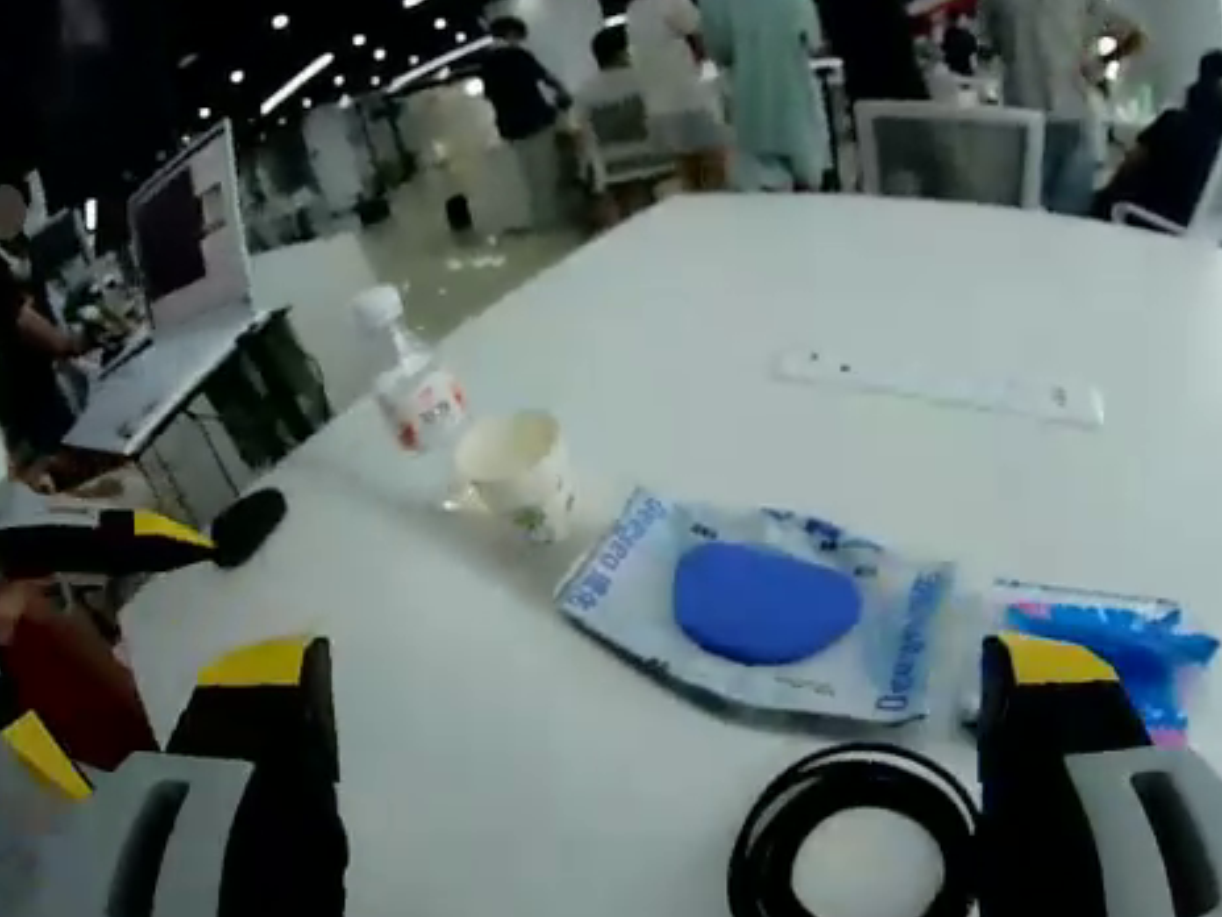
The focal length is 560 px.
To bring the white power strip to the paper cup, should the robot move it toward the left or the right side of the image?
left
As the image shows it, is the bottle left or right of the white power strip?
left
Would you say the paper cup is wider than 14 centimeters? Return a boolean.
False
